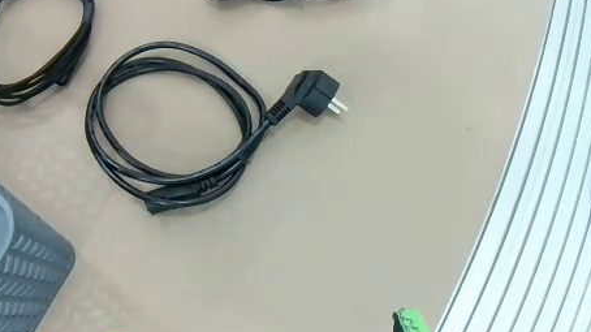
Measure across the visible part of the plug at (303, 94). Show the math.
True size ~ 3.6 cm
Edge pixels: (300, 71), (307, 112)
Size in the image = sqrt((307 - 300)**2 + (112 - 71)**2) = 42 px
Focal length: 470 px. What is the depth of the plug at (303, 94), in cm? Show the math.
Depth = focal length * true size / size in the image = 470 * 3.6 / 42 = 40.3 cm
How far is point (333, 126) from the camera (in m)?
0.41
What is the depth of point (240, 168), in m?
0.39
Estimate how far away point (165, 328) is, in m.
0.37
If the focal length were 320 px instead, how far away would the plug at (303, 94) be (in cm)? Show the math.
Depth = focal length * true size / size in the image = 320 * 3.6 / 42 = 27.4 cm
